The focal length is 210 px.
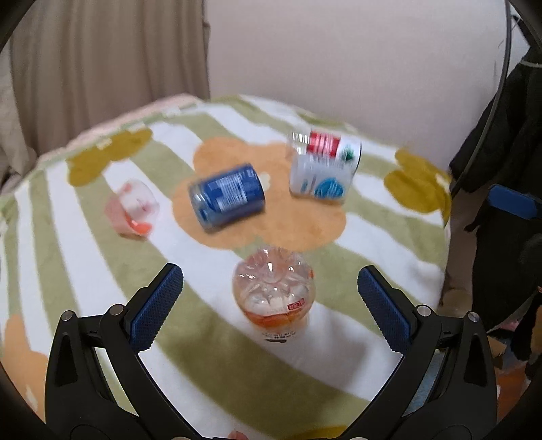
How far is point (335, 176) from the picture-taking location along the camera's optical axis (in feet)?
0.93

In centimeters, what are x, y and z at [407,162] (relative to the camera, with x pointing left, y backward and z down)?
(-31.2, -39.0, -11.7)

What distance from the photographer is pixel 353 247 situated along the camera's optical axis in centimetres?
26.4

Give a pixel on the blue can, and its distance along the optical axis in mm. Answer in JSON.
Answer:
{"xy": [226, 198], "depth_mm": 244}

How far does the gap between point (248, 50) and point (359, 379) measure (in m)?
0.97

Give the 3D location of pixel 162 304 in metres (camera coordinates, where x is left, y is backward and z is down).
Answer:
(0.051, -0.082, 0.043)

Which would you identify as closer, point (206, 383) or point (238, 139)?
point (206, 383)

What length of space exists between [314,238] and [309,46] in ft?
2.13

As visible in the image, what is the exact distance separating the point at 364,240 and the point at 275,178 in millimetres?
176

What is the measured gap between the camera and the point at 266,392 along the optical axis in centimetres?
13.4

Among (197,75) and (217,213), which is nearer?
(217,213)

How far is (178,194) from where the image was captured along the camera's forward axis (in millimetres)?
316

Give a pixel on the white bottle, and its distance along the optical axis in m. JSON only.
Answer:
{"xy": [320, 181], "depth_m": 0.287}

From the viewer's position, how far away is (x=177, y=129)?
441 millimetres

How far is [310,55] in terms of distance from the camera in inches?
21.31

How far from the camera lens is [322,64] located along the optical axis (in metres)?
0.54

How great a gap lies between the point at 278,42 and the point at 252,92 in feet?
0.80

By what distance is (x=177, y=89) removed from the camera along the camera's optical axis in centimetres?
76.1

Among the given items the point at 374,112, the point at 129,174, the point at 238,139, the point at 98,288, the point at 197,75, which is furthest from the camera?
the point at 197,75
